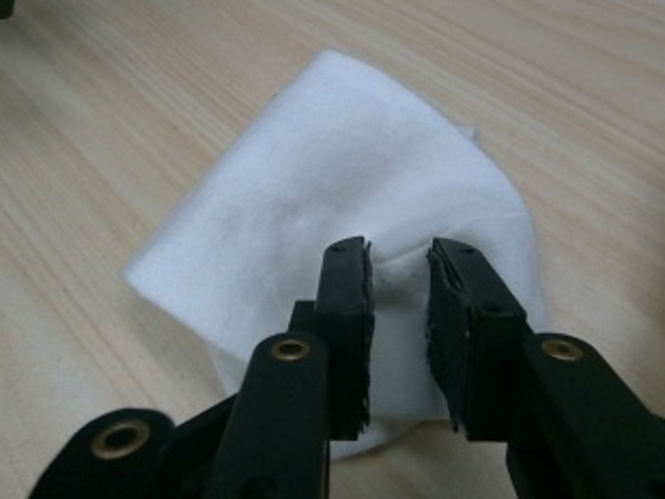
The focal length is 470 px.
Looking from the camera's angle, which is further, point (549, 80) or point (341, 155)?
point (549, 80)

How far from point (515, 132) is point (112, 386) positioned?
0.425 feet

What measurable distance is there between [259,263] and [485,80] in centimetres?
10.3

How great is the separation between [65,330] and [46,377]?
0.039ft

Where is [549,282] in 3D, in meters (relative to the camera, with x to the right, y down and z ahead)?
(0.055, 0.008, 0.115)

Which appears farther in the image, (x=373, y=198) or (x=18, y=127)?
(x=18, y=127)

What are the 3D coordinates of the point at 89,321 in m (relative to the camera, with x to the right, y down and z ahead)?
(-0.062, 0.018, 0.123)

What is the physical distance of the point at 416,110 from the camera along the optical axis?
0.330ft

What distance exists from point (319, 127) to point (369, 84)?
15mm

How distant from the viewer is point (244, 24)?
0.565 feet

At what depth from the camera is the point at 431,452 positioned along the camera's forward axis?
0.326 ft

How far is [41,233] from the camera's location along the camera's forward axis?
5.39 inches

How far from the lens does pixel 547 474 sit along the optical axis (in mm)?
61

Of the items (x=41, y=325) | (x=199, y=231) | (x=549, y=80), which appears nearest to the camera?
(x=199, y=231)

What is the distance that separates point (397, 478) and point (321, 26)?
0.483 ft

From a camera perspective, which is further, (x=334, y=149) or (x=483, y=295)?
(x=334, y=149)

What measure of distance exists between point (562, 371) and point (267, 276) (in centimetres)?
5.4

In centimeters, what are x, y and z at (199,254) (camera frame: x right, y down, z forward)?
(-2.6, 0.1, 9.2)

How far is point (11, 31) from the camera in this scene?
182mm

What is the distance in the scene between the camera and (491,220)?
0.092 metres

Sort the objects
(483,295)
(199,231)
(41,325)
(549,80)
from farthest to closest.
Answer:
1. (549,80)
2. (41,325)
3. (199,231)
4. (483,295)

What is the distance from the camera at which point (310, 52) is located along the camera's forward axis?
0.162 metres

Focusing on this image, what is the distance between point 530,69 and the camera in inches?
5.88
